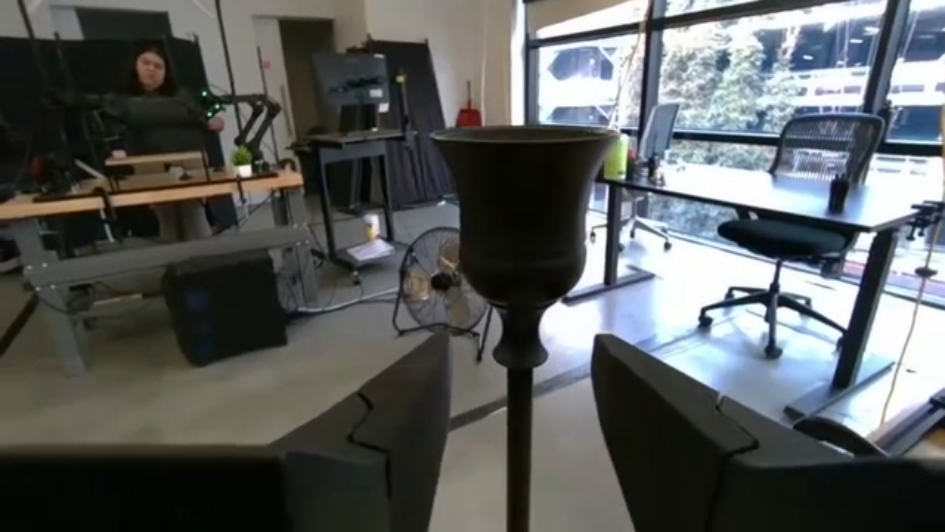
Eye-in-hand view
How far forward along the gripper's axis does the black metal candlestick holder seen at 516,282 sit relative to the gripper's fingertips?

0.6 centimetres.

Do the fingers need to come up or go down in the wrist cam's view to aim at the black metal candlestick holder seen at 516,282?

Up.

Measure the sideways offset of the black metal candlestick holder seen at 516,282 from the jaws.

Left by 0.1 centimetres.

